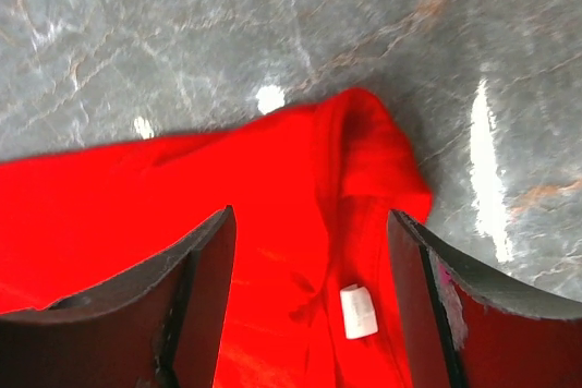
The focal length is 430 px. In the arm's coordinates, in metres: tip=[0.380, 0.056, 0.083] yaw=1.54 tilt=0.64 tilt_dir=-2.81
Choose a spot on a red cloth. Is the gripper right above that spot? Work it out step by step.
Red cloth: at (312, 178)
Spot straight below the gripper: (339, 177)
Offset right in the image ≈ -0.013 m
Offset up in the image ≈ -0.001 m
Image right, in the arm's axes = (cos(yaw), sin(yaw)) = (cos(1.54), sin(1.54)) = (0.031, 1.000)
Image up, in the arm's axes = (-sin(yaw), cos(yaw)) = (-1.000, 0.031)
Move = offset right × image right + offset up × image up = -0.013 × (0.031, 1.000) + (-0.001) × (-1.000, 0.031) = (0.001, -0.013) m
Target = tip + move = (0.380, 0.056) + (0.001, -0.013) = (0.381, 0.043) m
Distance to move = √(0.001² + (-0.013)²) = 0.013 m
Lined up (within 0.02 m)? 0.013 < 0.02, so yes
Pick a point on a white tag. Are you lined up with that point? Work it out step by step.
White tag: at (355, 300)
Spot straight below the gripper: (339, 177)
Offset right in the image ≈ 0.007 m
Offset up in the image ≈ -0.070 m
Image right, in the arm's axes = (cos(yaw), sin(yaw)) = (cos(1.54), sin(1.54)) = (0.031, 1.000)
Image up, in the arm's axes = (-sin(yaw), cos(yaw)) = (-1.000, 0.031)
Move = offset right × image right + offset up × image up = 0.007 × (0.031, 1.000) + (-0.070) × (-1.000, 0.031) = (0.070, 0.005) m
Target = tip + move = (0.380, 0.056) + (0.070, 0.005) = (0.450, 0.061) m
Distance to move = √(0.070² + 0.005²) = 0.070 m
Lined up (within 0.02 m)? 0.070 ≥ 0.02, so no
